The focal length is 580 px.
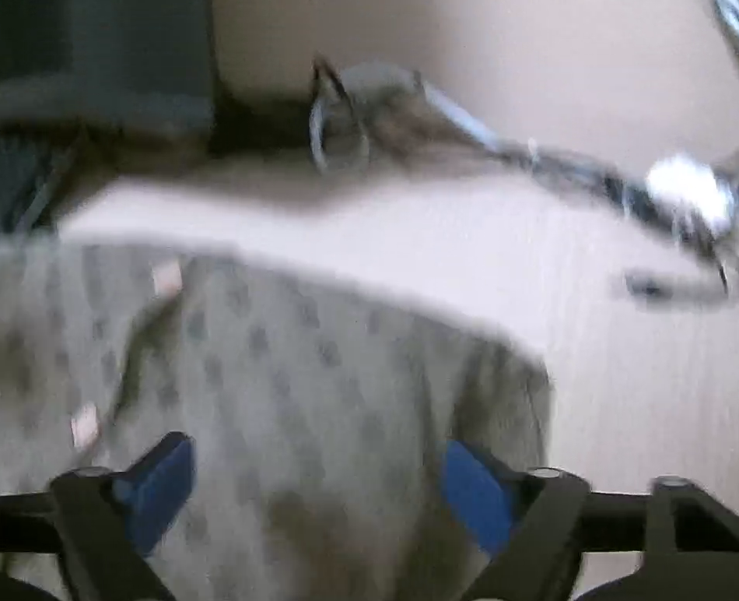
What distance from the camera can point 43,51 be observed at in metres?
0.354

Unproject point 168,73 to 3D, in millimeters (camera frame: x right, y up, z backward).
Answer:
(-124, 144, -330)

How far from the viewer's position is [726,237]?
36.9 cm

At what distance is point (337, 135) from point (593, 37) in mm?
232

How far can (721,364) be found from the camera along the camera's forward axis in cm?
29.1

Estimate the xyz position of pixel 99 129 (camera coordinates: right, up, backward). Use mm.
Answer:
(-254, 165, -494)

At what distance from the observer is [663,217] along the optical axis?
1.270 feet

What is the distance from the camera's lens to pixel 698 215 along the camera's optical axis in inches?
14.25

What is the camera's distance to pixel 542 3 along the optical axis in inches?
15.88

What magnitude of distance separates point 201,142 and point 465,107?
0.818 ft

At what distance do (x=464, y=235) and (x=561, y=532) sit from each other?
1.091 feet

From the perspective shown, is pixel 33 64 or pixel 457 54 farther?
pixel 457 54

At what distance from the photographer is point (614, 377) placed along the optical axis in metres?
0.288

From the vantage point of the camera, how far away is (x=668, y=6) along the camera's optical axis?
14.25 inches

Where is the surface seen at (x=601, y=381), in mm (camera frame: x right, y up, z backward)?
(123, -42, -287)

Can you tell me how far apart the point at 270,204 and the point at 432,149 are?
0.158 meters

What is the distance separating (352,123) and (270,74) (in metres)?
0.134

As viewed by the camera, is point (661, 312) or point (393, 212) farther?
point (393, 212)

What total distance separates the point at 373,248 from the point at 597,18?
0.848ft

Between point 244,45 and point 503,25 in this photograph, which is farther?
point 244,45

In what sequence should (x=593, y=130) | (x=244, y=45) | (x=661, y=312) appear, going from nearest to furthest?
1. (x=661, y=312)
2. (x=593, y=130)
3. (x=244, y=45)

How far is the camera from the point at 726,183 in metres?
0.369

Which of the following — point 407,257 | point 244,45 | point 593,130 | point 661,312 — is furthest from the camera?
point 244,45
